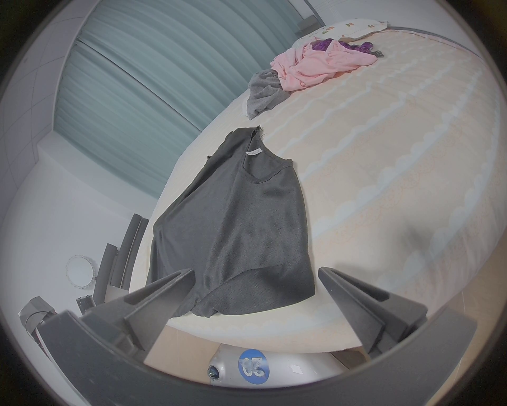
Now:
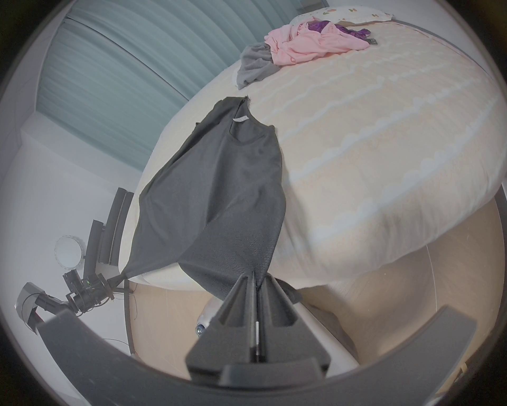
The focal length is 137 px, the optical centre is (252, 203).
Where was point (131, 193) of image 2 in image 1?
[146, 220]
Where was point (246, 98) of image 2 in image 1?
[258, 129]
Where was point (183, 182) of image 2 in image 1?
[195, 220]
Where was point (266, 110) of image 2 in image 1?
[282, 141]
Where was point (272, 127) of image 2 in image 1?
[289, 161]
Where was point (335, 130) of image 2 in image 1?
[367, 163]
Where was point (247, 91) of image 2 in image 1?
[258, 121]
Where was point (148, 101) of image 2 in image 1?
[162, 132]
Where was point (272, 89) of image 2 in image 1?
[285, 117]
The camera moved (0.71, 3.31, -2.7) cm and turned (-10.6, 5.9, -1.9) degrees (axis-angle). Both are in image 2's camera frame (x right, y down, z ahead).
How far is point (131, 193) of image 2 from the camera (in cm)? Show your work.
Same point in image 1: (146, 220)
Lens distortion: too large to triangulate
Depth by eye ≈ 182.7 cm
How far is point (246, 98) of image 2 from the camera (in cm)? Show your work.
Same point in image 1: (258, 129)
Lens distortion: too large to triangulate
Depth by eye ≈ 29.2 cm
